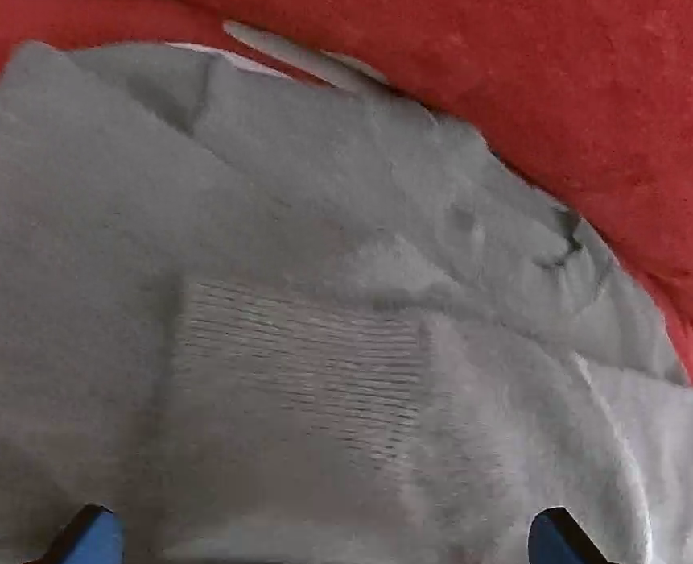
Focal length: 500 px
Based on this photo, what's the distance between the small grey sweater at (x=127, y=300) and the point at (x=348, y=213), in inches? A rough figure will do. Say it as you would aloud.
Three inches
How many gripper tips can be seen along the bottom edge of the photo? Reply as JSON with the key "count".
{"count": 2}
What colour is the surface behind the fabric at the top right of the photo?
The surface is red.
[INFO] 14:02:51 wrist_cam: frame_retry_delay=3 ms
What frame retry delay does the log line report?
3 ms
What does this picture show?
A crumpled piece of cloth lies on a soft-looking surface, with two gripper tips poking in at the bottom edge.
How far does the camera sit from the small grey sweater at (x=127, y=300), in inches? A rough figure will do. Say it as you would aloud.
Five inches
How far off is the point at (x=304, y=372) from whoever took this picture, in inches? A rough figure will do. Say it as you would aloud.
Five inches
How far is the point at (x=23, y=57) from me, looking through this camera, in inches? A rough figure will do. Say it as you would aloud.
Five inches
